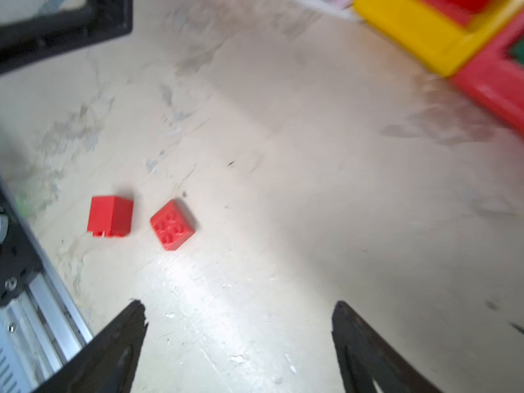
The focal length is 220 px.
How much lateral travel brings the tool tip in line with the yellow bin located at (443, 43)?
Right by 0.182 metres

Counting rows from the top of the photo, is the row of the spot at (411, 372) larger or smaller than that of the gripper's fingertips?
Larger

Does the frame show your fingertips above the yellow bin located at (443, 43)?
No

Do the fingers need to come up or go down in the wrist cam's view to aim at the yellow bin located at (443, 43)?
Up

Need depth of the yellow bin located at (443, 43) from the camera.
0.192 metres

